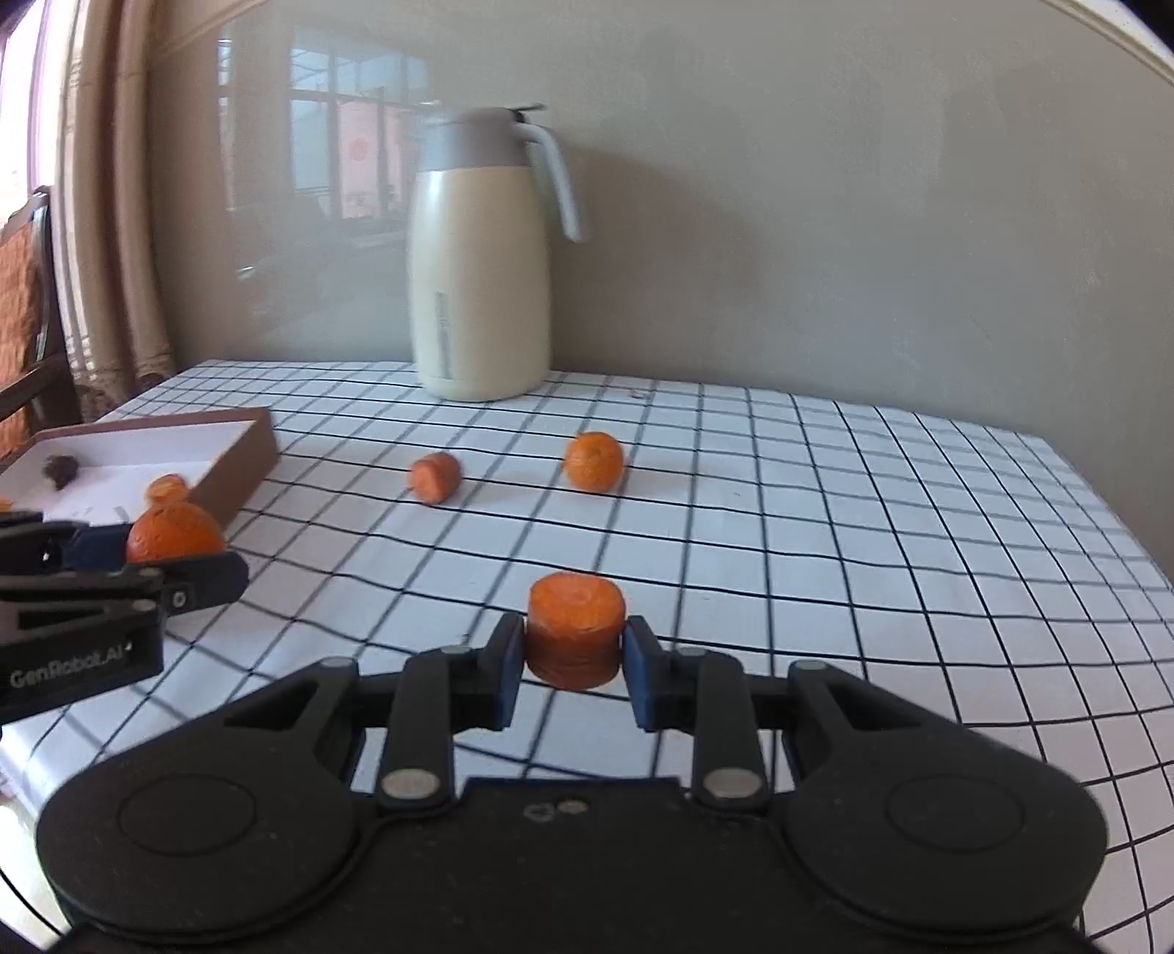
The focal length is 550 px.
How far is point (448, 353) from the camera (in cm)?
47.5
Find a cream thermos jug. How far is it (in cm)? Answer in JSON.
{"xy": [478, 263], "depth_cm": 43.6}
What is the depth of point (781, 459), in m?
0.410
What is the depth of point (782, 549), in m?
0.313
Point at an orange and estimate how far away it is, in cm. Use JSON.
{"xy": [593, 461], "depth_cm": 34.9}
